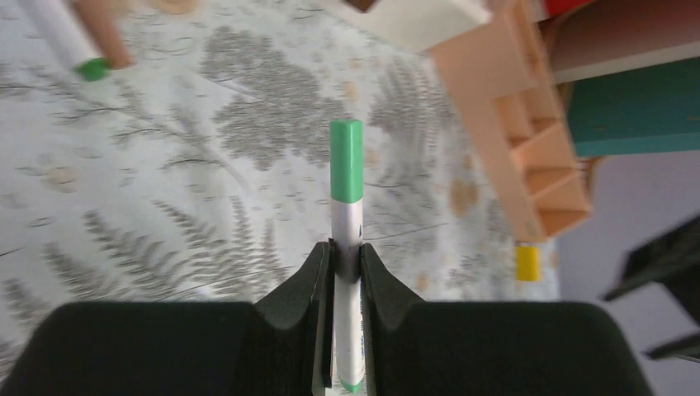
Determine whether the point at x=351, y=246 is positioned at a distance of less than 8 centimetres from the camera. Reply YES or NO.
NO

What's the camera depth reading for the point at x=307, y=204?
25.3 centimetres

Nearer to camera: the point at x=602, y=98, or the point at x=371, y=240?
the point at x=371, y=240

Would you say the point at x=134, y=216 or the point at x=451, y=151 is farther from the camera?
the point at x=451, y=151

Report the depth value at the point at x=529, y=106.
43.2 centimetres

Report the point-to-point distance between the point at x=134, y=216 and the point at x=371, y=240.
17.7 centimetres

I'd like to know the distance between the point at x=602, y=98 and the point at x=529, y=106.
11.3 centimetres

